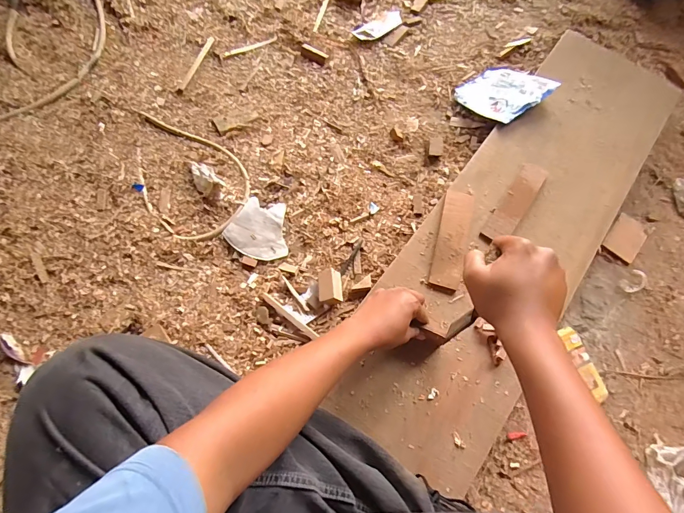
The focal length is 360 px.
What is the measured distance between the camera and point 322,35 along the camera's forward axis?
87.4 centimetres

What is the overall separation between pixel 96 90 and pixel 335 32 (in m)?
0.547

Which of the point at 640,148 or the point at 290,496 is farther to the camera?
the point at 640,148

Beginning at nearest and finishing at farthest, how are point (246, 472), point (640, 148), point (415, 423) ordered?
point (246, 472), point (415, 423), point (640, 148)

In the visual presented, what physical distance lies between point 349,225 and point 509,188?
307 millimetres

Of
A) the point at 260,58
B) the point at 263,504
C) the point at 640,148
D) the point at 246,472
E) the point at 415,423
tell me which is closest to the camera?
the point at 246,472

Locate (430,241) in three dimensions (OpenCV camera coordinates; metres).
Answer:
(0.156, -0.026, 0.638)

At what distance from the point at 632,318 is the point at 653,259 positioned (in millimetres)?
134

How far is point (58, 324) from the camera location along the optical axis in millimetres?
614

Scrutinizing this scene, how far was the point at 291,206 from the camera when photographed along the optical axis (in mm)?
707

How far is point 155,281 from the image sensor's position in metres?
0.642

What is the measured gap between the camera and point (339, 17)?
899mm

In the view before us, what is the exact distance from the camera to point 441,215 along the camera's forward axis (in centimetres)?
65.0

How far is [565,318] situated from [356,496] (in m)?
0.476

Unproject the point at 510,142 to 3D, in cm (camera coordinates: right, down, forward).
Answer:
(33.5, -22.7, 72.2)

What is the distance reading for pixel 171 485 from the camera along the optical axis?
0.246m

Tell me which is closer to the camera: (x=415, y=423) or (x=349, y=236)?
(x=415, y=423)

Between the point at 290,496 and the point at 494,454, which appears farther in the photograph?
the point at 494,454

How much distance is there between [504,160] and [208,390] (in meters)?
0.646

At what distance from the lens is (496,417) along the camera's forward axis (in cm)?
55.2

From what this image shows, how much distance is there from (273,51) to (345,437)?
82.4 centimetres

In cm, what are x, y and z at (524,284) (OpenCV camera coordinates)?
(17.3, 2.7, 34.4)

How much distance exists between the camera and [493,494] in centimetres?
55.0
